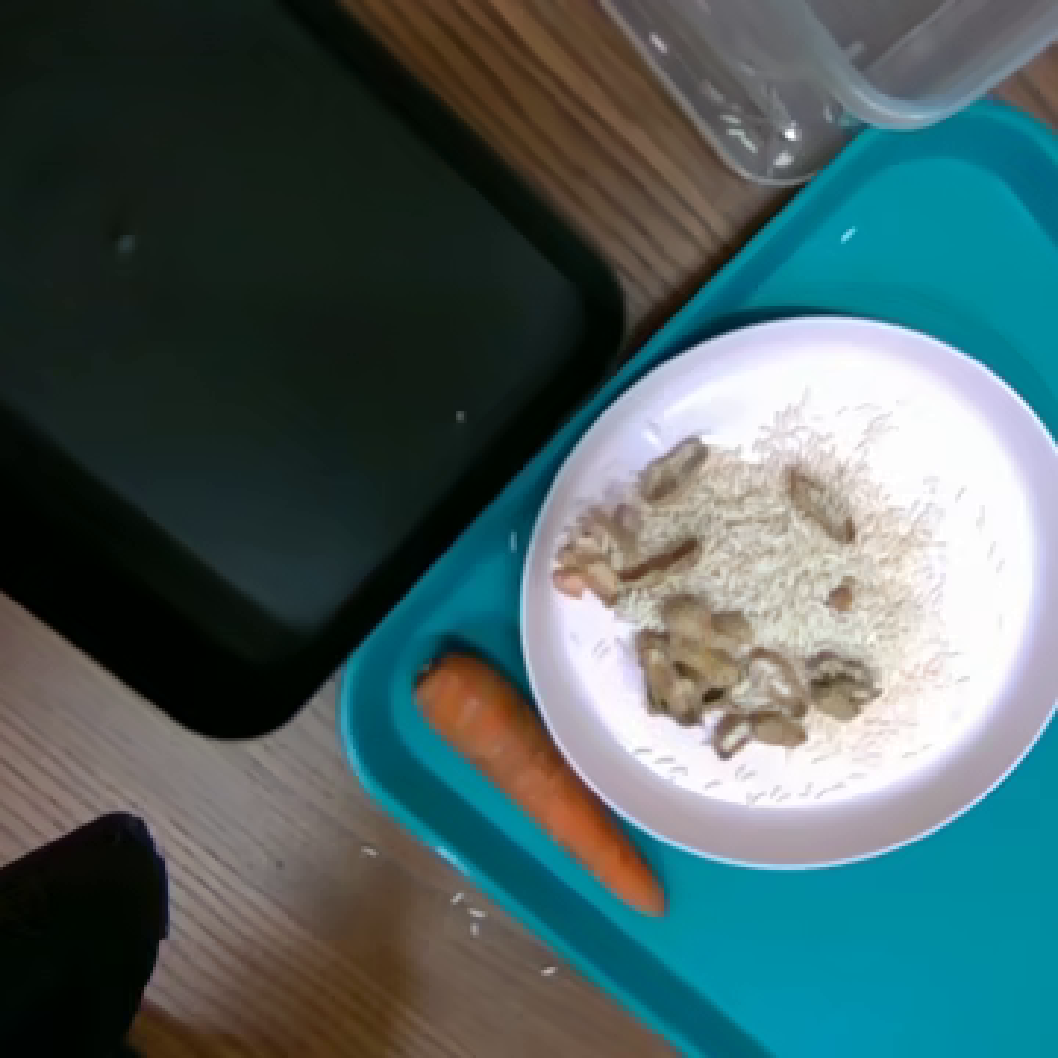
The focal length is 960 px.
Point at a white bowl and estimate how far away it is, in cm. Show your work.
Pixel: (965, 456)
Edge pixels: (806, 318), (806, 865)
Span in the image = 865 - 318 = 547 px
Actual span ≈ 18.8 cm
Depth = focal length × actual span / span in the image = 960 × 18.8 / 547 = 33.0 cm
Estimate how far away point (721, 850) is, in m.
0.331
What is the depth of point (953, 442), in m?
0.314
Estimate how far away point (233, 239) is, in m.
0.290
